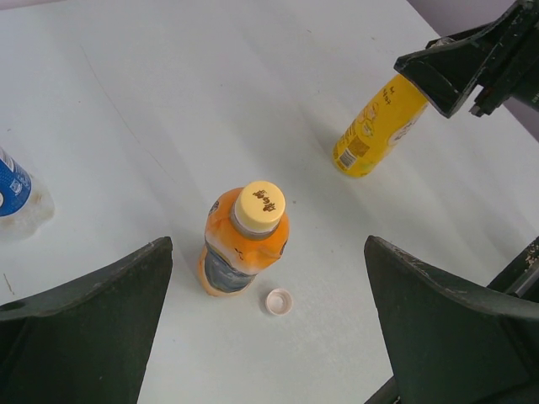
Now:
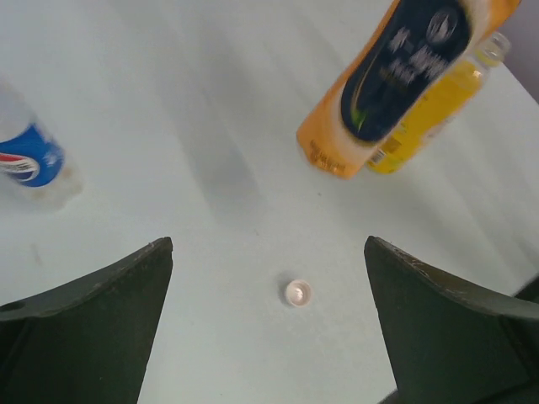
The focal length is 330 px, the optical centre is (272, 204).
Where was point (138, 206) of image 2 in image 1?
[112, 227]
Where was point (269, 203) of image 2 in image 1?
hidden
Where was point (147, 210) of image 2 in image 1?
[122, 230]
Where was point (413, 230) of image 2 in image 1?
[388, 230]
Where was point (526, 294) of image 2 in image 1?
[500, 284]
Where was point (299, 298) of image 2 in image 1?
[279, 307]
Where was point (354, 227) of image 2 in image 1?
[331, 232]
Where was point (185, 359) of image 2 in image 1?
[169, 378]
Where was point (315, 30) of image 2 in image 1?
[281, 40]
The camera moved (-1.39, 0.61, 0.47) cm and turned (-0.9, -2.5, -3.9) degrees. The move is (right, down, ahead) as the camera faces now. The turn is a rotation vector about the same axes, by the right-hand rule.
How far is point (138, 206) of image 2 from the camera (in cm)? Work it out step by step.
Same point in image 1: (112, 227)
Lens distortion: small
Corrected for the turn = (112, 227) rotated by (0.9, 2.5, 3.9) degrees = (129, 211)
Parallax in x = 129 - 138 = -9 px, too small to triangulate
Depth by eye ≈ 38.9 cm
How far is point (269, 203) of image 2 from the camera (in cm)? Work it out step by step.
Same point in image 1: hidden, so can't triangulate
Depth by eye ≈ 42.8 cm
